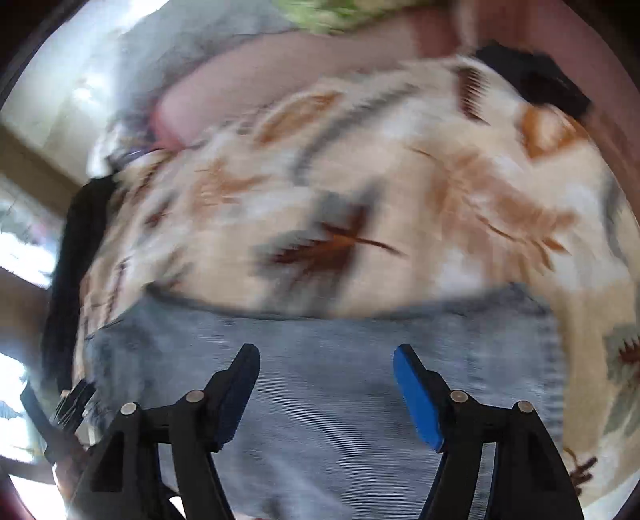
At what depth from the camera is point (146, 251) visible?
0.356 metres

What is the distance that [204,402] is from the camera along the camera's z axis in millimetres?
68

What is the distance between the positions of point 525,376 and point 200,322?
11.12 inches

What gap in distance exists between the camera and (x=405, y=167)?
0.672 ft

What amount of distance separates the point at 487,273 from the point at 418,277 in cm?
5.5

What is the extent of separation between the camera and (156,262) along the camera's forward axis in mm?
326

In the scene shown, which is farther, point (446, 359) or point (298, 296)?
point (298, 296)

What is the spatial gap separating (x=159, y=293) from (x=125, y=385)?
154 mm

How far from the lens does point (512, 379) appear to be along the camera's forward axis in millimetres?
119

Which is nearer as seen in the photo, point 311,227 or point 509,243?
point 509,243

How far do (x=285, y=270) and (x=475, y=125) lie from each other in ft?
0.875

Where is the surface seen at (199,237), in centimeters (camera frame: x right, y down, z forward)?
(-16.5, -5.7, 29.6)

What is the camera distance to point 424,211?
0.186m

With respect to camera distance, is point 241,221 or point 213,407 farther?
point 241,221

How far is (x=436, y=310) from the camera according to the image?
160 millimetres

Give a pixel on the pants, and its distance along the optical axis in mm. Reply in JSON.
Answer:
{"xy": [328, 360], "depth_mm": 175}

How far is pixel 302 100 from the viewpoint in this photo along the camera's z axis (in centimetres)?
34.7

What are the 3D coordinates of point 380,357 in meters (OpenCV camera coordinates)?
(0.039, 0.053, 0.162)
